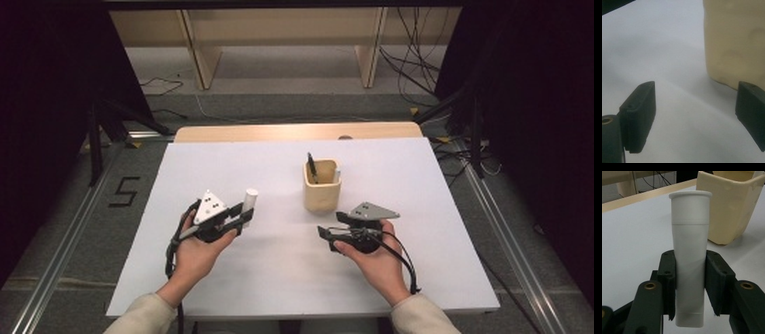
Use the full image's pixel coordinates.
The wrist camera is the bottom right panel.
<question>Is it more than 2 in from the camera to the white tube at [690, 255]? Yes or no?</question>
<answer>yes</answer>
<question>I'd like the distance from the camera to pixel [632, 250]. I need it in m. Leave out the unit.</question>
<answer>0.252</answer>
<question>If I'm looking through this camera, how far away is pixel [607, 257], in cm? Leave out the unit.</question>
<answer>23.7</answer>
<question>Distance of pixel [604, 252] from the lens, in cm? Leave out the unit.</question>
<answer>24.4</answer>
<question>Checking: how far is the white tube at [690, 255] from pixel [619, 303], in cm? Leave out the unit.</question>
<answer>13.9</answer>
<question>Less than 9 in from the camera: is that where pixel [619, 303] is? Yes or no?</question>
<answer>yes</answer>
